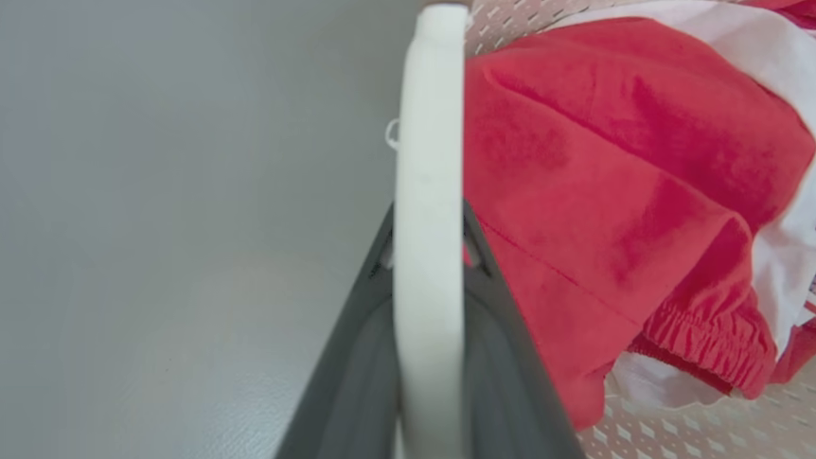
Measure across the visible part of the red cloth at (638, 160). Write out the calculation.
Actual size ≈ 12.4 cm
Edges: (613, 20), (673, 355)
Apparent size = sqrt((673 - 613)^2 + (355 - 20)^2) = 340 px
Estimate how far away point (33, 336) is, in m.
0.192
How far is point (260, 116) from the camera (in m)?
0.205
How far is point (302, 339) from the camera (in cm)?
21.1
